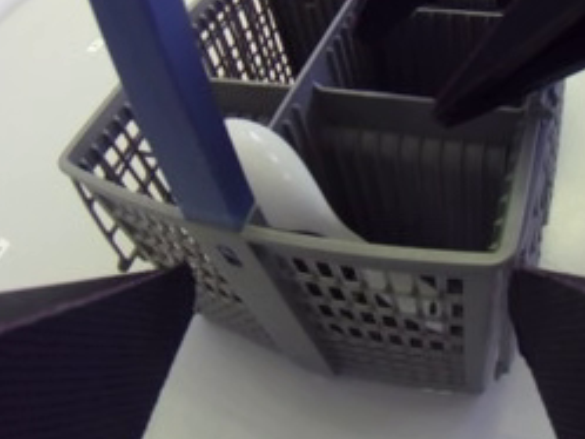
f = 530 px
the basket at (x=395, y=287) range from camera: 137 mm
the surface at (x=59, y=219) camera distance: 339 mm
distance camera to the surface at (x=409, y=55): 208 mm
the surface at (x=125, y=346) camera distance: 81 mm
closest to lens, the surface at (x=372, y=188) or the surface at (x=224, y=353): The surface at (x=372, y=188)
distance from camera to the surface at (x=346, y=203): 208 mm
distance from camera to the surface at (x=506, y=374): 203 mm
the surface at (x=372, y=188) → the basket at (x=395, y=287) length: 65 mm
